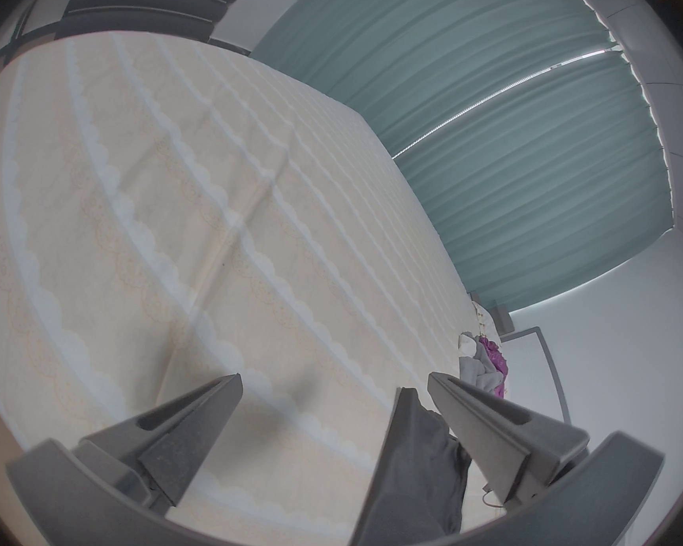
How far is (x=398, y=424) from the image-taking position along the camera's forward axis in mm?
205

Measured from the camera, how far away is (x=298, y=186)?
26.0cm

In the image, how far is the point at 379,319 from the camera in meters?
0.284

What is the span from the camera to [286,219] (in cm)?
22.0

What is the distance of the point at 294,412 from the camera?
138 mm

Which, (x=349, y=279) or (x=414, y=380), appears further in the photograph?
(x=414, y=380)

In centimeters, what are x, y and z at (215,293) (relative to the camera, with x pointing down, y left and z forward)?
(1.5, 9.1, 13.2)

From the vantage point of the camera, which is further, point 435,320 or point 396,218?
point 396,218

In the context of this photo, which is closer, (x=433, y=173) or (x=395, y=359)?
(x=395, y=359)

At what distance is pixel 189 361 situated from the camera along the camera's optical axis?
101 millimetres

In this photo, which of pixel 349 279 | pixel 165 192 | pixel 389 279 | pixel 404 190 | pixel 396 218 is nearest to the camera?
pixel 165 192

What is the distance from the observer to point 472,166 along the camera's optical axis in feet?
3.966

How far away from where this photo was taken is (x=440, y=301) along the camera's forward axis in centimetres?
59.7

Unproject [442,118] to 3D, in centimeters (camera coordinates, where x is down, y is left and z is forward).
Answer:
(-106.5, -69.6, 112.3)

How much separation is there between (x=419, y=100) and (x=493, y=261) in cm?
136.9

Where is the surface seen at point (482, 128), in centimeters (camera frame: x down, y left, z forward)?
(-98.2, -95.7, 104.6)

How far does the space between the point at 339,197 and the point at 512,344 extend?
180.1 centimetres

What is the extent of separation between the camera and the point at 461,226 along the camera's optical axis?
57.29 inches

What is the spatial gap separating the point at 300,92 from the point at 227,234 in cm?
56.4

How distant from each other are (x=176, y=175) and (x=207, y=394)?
17.3 centimetres

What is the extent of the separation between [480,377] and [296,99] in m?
0.897

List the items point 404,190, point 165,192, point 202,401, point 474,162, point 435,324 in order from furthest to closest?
point 474,162 > point 404,190 > point 435,324 > point 165,192 > point 202,401

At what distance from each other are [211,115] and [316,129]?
275mm
